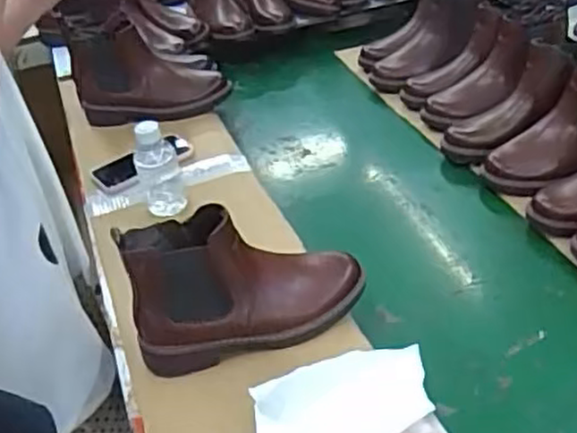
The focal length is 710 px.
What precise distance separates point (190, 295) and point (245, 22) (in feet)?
2.85

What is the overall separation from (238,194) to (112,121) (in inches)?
12.30

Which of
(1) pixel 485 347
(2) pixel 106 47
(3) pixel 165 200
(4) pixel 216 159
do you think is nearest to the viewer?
(1) pixel 485 347

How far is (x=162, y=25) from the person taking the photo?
4.582 ft

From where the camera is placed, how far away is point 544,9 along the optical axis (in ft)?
3.64

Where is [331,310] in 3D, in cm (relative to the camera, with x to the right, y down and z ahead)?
(4.6, 10.2, 76.4)

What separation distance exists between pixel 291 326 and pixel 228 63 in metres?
0.76

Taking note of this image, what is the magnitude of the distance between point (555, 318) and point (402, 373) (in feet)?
0.73

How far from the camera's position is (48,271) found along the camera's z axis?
75.4 cm

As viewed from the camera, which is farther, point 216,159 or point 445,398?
point 216,159

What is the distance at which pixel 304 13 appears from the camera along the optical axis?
1512 millimetres

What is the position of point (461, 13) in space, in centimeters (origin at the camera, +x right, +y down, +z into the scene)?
(30.5, -35.8, 125.2)

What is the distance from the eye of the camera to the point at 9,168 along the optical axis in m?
0.74

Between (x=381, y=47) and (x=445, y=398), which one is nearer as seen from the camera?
(x=445, y=398)

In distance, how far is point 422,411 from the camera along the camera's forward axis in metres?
0.67

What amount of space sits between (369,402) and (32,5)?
1.943ft

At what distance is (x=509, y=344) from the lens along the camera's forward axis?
0.77 meters

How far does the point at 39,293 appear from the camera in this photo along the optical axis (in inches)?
29.12

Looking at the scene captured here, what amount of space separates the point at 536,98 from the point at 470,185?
154 mm

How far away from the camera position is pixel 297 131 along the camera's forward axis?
48.42 inches

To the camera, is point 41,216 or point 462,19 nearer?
point 41,216

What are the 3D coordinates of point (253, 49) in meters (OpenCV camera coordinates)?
(-0.070, -0.337, 1.438)

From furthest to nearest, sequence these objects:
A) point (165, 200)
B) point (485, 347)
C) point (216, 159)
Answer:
1. point (216, 159)
2. point (165, 200)
3. point (485, 347)
